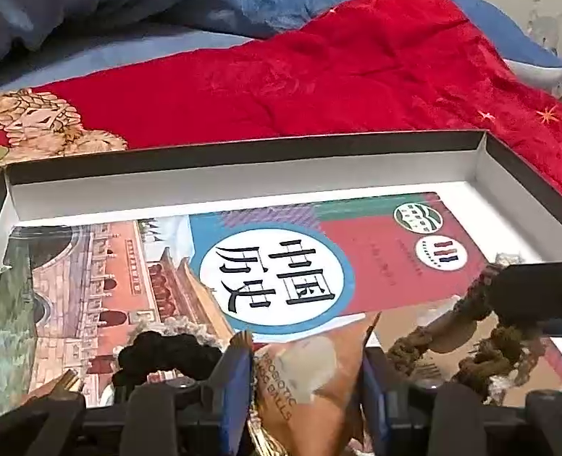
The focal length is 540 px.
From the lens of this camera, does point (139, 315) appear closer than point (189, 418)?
No

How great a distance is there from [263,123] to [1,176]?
0.727ft

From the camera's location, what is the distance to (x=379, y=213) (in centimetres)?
31.9

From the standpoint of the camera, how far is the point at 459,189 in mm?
357

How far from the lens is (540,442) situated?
0.077m

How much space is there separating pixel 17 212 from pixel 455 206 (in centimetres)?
27.3

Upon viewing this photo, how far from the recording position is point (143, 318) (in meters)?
0.244

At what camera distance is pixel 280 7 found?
682mm

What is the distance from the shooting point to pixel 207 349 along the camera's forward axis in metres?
0.195

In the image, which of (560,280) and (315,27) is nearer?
(560,280)

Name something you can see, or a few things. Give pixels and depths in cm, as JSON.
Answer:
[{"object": "Chinese history textbook", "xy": [282, 269], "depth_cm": 27.7}, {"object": "brown snack pouch", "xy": [311, 407], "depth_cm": 13.3}, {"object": "black scrunchie", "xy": [166, 352], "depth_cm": 19.6}]

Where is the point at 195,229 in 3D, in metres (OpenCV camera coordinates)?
(-0.047, 0.001, 0.299)

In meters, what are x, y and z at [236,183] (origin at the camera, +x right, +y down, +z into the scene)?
(-0.027, -0.027, 0.324)

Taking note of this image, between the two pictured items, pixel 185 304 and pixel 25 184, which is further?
pixel 25 184

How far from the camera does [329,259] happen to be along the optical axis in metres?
0.285

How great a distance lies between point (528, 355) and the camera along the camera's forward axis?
16.0 centimetres

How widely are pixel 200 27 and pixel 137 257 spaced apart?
52.4cm
